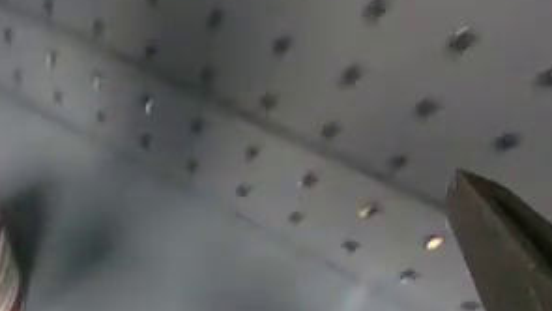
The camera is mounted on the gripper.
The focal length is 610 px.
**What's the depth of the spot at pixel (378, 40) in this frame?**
About 0.190 metres.

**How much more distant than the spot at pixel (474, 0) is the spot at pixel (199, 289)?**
About 0.088 metres.

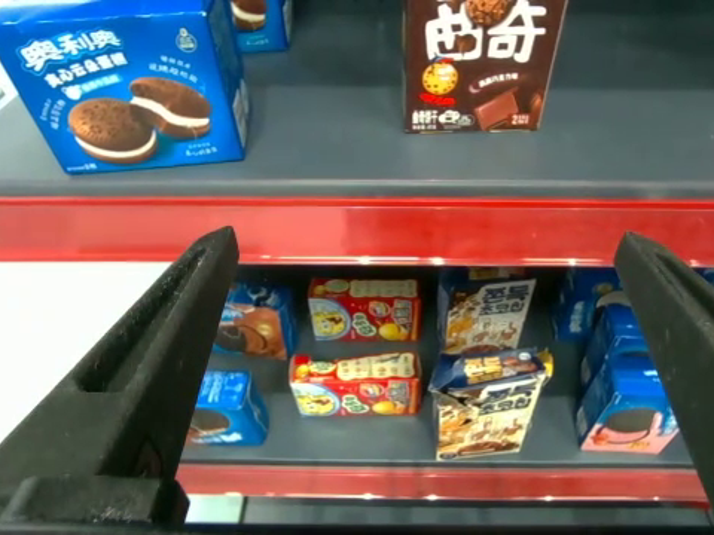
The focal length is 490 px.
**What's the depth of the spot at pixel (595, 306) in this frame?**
About 0.615 metres.

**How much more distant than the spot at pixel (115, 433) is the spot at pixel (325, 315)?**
About 0.597 metres.

